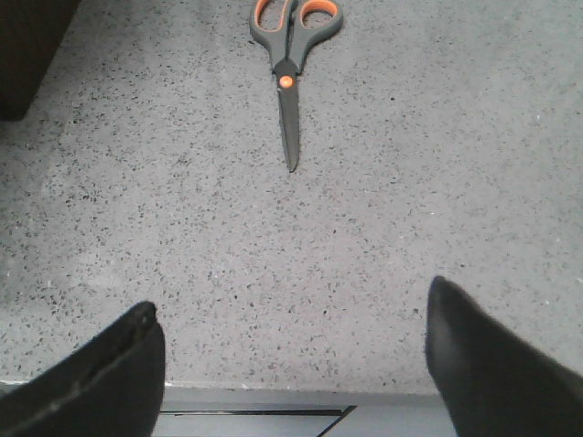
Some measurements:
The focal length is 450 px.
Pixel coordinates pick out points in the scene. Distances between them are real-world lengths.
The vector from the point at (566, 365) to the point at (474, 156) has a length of 5.8 in.
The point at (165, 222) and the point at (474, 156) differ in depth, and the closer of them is the point at (165, 222).
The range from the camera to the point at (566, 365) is 10.0 in.
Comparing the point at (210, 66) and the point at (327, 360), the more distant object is the point at (210, 66).
